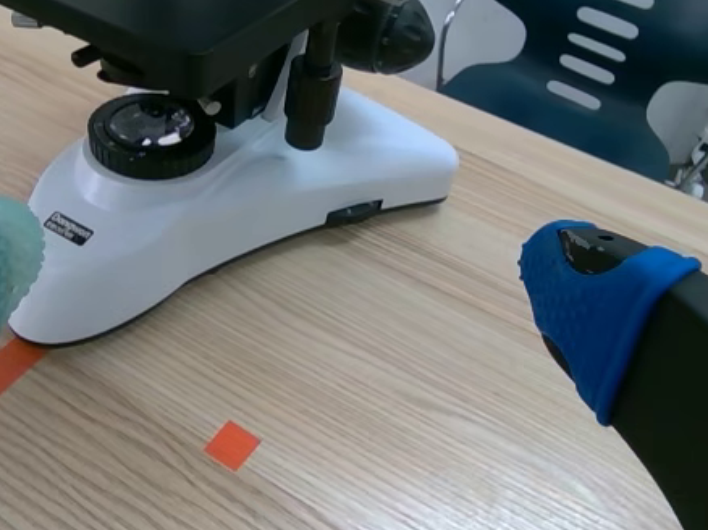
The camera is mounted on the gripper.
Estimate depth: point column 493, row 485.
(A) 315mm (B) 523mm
(A) 315mm
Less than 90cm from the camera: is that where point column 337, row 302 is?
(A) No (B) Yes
(B) Yes
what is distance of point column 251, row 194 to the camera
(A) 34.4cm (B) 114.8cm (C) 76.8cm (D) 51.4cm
(A) 34.4cm
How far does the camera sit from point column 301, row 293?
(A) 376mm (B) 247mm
(A) 376mm
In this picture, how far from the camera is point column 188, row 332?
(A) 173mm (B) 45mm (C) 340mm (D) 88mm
(C) 340mm
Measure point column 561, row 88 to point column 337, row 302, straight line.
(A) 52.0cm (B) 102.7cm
(B) 102.7cm
